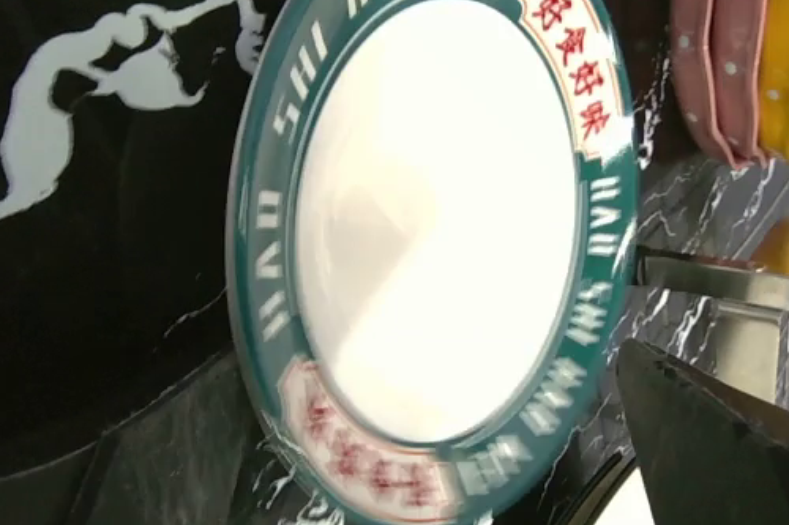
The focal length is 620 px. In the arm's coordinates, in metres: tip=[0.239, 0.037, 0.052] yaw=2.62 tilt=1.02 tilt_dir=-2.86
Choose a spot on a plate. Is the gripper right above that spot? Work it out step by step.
Plate: at (433, 204)
Going straight down, the gripper lands at: (334, 318)
Gap right in the picture ≈ 0.043 m
Gap up in the picture ≈ 0.030 m
Picture right, in the arm's axes = (cos(yaw), sin(yaw)) = (cos(2.62), sin(2.62)) = (-0.867, 0.498)
Picture up, in the arm's axes = (-sin(yaw), cos(yaw)) = (-0.498, -0.867)
Move = gap right * picture right + gap up * picture up = 0.043 * (-0.867, 0.498) + 0.030 * (-0.498, -0.867) = (-0.052, -0.005) m
Goal = tip + move = (0.239, 0.037) + (-0.052, -0.005) = (0.187, 0.032) m
Distance to move = sqrt((-0.052)^2 + (-0.005)^2) = 0.052 m
Lined up (within 0.02 m)? 0.052 >= 0.02, so no
